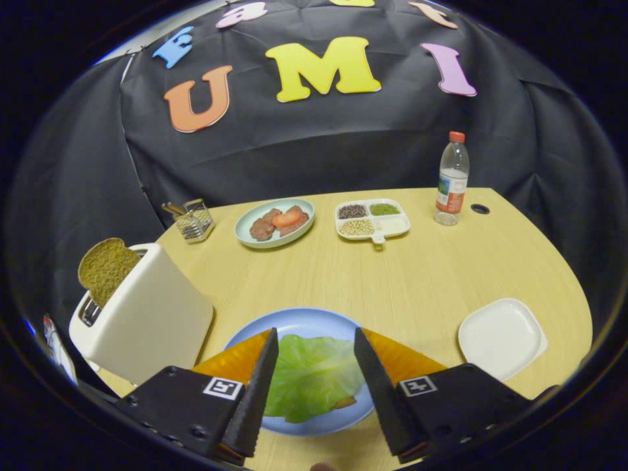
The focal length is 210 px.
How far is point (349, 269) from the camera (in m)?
0.358
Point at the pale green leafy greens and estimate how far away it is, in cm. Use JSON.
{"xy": [310, 375], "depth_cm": 18.4}
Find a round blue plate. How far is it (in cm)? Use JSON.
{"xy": [303, 321], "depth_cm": 26.5}
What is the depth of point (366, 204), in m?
0.528
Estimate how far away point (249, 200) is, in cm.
78.7
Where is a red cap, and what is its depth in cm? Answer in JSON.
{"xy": [456, 137], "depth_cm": 29.9}
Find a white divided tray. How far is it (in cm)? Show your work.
Pixel: (373, 219)
Opposite edges: (335, 224), (408, 219)
Apparent span = sqrt((408 - 335)^2 + (224 - 219)^2) = 73 px
True span: about 16.7 cm
Distance = focal length * true span / apparent span = 210 * 16.7 / 73 = 48.0 cm
